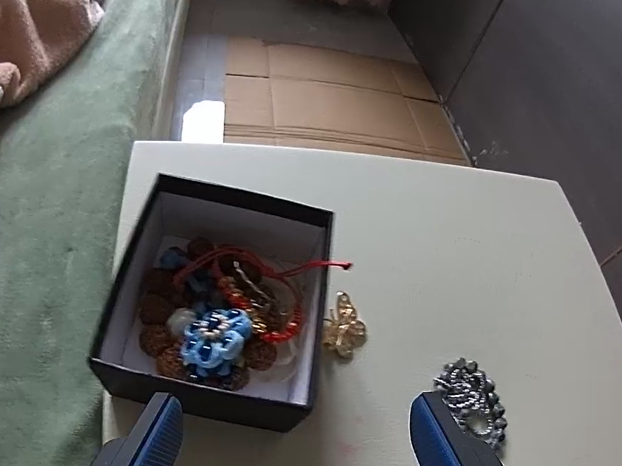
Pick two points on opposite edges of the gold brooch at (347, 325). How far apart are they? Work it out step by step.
Real span ≈ 3.3 cm
Edge pixels: (333, 354), (356, 309)
Span in the image = √((356 − 333)² + (354 − 309)²) = 51 px
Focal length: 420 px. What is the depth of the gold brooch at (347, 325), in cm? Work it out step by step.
Depth = focal length × real span ÷ span in the image = 420 × 3.3 ÷ 51 = 27.2 cm
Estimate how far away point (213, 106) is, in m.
0.994
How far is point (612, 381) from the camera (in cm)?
28.5
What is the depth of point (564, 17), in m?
0.648
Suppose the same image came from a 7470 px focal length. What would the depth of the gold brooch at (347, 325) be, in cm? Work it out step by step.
Depth = focal length × real span ÷ span in the image = 7470 × 3.3 ÷ 51 = 483.4 cm
